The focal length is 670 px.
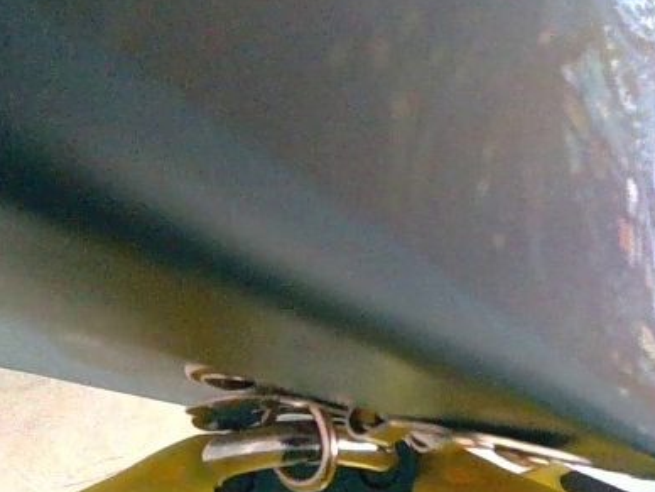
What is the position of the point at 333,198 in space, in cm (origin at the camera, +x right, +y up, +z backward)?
(0.0, 0.3, -4.7)

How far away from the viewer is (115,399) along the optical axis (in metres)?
0.17

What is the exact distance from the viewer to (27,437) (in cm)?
14.6

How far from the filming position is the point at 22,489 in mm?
149

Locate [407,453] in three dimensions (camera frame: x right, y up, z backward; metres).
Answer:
(0.010, -0.026, -0.085)

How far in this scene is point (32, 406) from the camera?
0.14 metres

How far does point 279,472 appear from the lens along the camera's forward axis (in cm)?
9.0

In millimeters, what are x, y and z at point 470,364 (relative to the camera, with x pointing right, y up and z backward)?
(12, -10, -59)

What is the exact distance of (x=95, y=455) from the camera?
16.4cm

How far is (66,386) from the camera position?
15.2 cm

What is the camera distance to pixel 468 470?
0.264 feet

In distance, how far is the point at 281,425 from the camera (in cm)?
8.9

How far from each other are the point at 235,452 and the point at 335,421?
0.044 ft

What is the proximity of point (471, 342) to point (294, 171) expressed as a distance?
23 mm

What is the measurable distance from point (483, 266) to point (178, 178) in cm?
3.0
